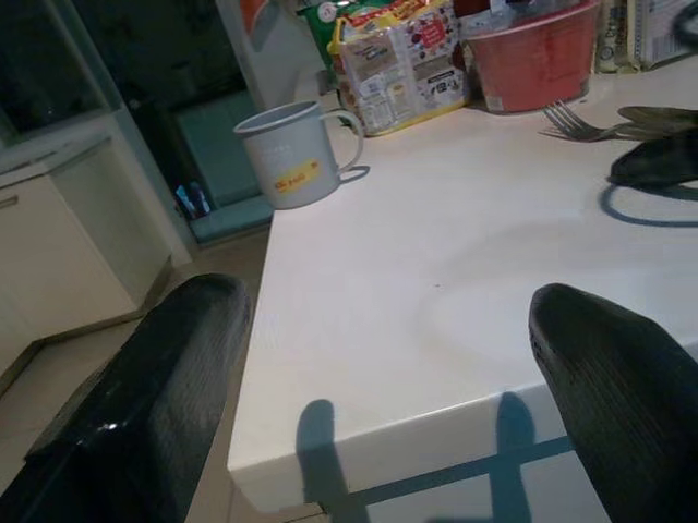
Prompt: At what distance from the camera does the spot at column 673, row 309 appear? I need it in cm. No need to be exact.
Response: Around 17 cm.

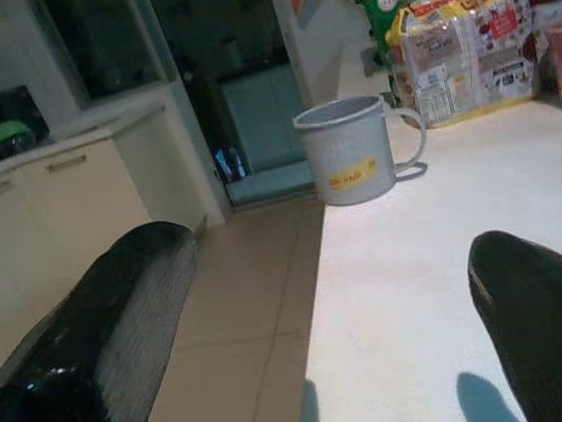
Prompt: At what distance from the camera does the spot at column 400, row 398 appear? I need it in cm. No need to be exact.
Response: Around 18 cm.

